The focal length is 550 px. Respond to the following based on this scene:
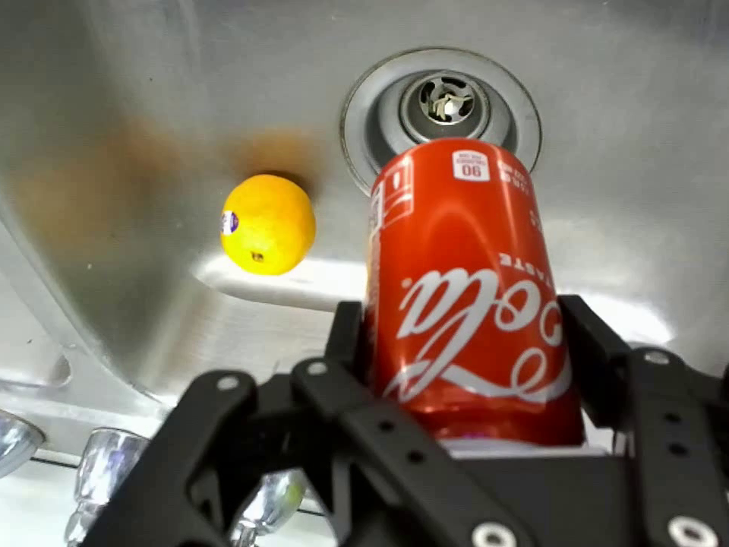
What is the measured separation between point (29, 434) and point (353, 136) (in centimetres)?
32.0

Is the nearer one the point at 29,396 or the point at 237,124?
the point at 237,124

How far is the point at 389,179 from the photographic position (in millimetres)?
171

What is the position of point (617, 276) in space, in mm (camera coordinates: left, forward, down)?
(-159, 352, 2)

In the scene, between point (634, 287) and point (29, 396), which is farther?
point (29, 396)

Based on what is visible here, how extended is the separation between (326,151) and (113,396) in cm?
20.8

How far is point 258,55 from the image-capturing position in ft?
0.96

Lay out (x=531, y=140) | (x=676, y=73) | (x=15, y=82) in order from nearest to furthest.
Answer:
1. (x=15, y=82)
2. (x=676, y=73)
3. (x=531, y=140)

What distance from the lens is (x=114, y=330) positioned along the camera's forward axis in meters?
0.33

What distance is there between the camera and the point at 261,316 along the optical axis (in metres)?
0.40

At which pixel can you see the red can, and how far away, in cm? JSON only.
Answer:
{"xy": [456, 227], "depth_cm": 14.6}

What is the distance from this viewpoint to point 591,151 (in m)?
0.30

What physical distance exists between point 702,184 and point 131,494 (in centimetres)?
31.2

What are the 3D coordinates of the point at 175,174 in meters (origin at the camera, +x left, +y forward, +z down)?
(0.121, 0.350, -0.063)

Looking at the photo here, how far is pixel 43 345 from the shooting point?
387mm

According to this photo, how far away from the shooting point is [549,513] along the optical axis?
0.270 feet

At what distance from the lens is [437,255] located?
14.3 cm

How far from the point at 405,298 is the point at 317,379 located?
3.7cm
